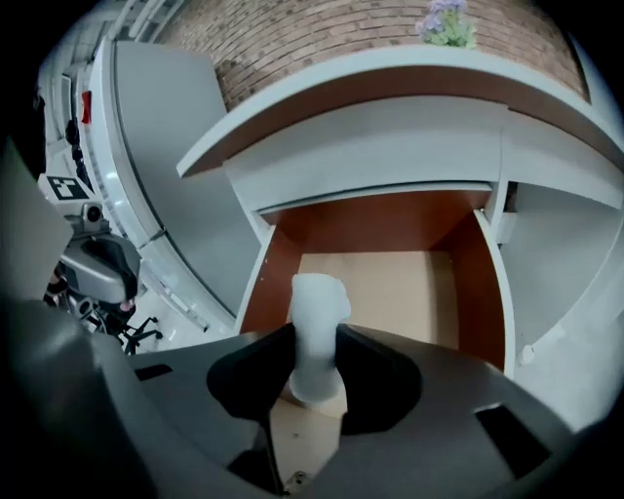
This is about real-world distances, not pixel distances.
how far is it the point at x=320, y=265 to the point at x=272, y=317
0.108 metres

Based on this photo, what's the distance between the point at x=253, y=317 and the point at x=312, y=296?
0.100 metres

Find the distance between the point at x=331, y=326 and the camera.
0.101 metres

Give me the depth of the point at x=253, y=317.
0.158 metres

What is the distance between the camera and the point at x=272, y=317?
0.187 metres

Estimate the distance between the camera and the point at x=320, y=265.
0.238 metres

